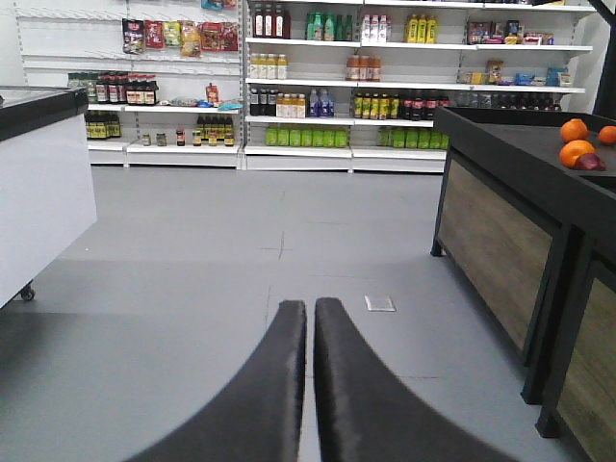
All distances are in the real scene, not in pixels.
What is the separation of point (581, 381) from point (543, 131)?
1282mm

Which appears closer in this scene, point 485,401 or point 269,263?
point 485,401

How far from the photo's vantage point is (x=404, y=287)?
7.171 feet

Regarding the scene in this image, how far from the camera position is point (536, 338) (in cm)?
143.8

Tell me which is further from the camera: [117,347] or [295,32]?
[295,32]

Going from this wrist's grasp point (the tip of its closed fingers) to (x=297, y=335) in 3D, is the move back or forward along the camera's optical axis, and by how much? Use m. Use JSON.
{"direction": "back", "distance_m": 0.023}

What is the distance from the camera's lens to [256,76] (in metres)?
3.85

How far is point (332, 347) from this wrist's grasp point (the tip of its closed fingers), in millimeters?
29

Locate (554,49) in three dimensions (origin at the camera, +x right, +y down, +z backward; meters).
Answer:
(1.968, -1.316, -3.801)

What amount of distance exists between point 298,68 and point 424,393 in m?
3.22

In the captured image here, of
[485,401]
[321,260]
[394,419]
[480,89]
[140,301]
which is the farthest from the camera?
[480,89]

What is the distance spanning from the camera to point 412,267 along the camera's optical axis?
7.854 feet

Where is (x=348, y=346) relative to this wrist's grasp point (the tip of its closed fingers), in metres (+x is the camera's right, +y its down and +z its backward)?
(0.008, -0.005, 0.028)

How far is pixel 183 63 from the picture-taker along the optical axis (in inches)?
160.65

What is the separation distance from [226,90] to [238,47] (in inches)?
14.87

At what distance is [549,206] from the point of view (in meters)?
1.29

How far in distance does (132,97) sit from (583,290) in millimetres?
3650

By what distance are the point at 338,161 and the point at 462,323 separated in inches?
90.90

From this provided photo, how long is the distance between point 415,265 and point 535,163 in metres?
1.14

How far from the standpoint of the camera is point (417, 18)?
3.86 meters

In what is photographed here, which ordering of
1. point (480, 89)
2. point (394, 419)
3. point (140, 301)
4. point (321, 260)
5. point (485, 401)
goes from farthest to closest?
point (480, 89) → point (321, 260) → point (140, 301) → point (485, 401) → point (394, 419)

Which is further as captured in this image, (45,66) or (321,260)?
(45,66)

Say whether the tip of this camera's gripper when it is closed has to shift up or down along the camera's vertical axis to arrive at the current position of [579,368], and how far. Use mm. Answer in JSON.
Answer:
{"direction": "down", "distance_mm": 347}

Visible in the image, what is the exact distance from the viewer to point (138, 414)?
4.609ft

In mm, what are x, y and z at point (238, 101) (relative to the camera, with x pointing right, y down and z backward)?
(-589, -999, -4176)

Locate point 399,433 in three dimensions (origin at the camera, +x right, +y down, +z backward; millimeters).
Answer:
(13, 29, -65)

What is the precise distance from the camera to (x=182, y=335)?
177.4 centimetres
